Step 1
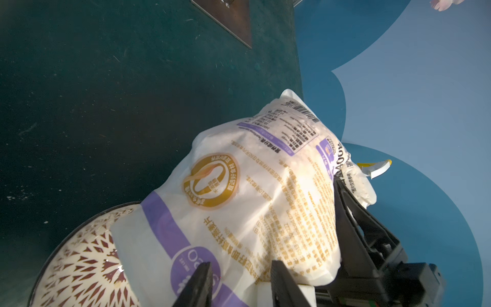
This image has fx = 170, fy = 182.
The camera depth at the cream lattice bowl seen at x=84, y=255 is 13.8 centimeters.
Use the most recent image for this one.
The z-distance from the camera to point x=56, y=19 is 15.0 centimeters.
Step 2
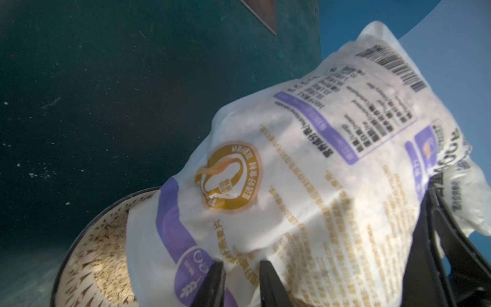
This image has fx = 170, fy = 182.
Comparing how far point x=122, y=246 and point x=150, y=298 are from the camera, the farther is point x=122, y=246.
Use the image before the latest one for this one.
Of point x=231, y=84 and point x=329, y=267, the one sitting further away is point x=231, y=84.
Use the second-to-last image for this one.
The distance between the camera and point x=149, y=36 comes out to 20.6 centimeters.
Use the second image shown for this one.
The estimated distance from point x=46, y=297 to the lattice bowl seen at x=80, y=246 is 7.0 centimeters.
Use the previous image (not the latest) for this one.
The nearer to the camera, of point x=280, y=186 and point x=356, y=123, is point x=280, y=186.
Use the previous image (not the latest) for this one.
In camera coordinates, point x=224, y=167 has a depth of 11.4 centimeters.
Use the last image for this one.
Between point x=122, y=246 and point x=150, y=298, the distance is 5.2 centimeters.
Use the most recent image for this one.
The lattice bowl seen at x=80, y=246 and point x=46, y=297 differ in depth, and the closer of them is the lattice bowl seen at x=80, y=246.
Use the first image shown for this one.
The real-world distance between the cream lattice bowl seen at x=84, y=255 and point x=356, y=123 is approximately 62.2 centimeters.
